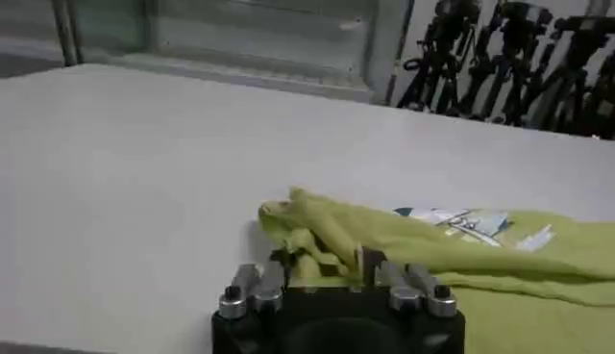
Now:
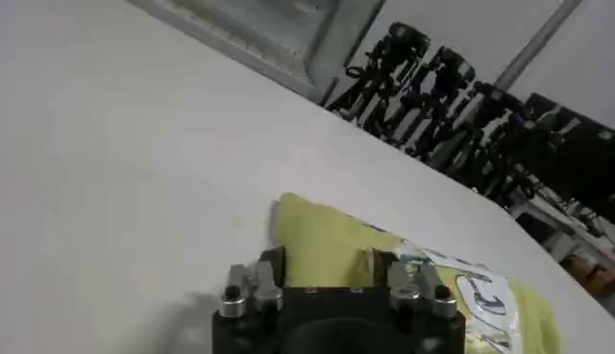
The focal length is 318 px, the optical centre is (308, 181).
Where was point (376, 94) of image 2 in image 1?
[440, 77]
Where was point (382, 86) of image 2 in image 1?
[445, 66]
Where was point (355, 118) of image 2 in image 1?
[425, 107]
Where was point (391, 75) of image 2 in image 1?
[450, 52]
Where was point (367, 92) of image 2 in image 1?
[430, 78]
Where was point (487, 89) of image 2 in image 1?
[575, 24]
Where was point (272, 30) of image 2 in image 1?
[324, 56]
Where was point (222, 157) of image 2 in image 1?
[299, 167]
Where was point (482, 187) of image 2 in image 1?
[608, 131]
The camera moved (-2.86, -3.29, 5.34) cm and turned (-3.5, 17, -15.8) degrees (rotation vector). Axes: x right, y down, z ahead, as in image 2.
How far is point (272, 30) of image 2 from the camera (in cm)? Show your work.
In image 1: (324, 56)
Lens distortion: small
Without the rotation = (324, 56) rotated by (3.5, -17, 15.8) degrees = (267, 28)
Parallax in x = 267 - 272 = -5 px, too small to triangulate
Depth by eye ≈ 129.0 cm
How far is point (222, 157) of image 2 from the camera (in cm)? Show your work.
In image 1: (299, 167)
Lens distortion: small
Without the rotation = (299, 167) rotated by (3.5, -17, 15.8) degrees = (209, 131)
Parallax in y = 131 - 157 = -26 px
Pixels from centre = 131 - 181 = -50 px
Depth = (focal length · move down - pixels from centre · move ahead) / parallax = (318 · (-3.29) - (-50) · 5.34) / (-26) = (-1046.22 - (-267)) / (-26) = -779.22 / (-26) = 30.0 cm
